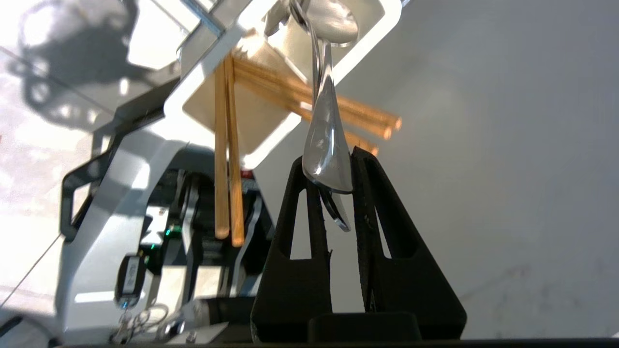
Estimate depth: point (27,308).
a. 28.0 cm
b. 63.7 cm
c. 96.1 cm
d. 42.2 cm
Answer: c
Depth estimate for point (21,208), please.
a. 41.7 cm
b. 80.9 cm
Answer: b
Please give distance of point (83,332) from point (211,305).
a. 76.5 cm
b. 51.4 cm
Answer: b
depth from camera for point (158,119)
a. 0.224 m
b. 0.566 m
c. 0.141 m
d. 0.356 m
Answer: b
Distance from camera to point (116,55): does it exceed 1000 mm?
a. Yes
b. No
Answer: b
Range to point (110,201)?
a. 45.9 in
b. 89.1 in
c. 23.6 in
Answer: c
